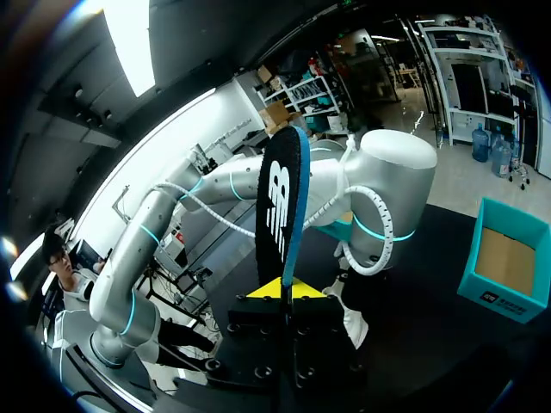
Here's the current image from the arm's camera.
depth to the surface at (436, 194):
55.4 in
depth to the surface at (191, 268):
47.2 in
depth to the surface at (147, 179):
134.5 in
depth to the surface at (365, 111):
117.1 in
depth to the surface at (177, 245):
90.0 in
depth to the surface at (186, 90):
128.3 in
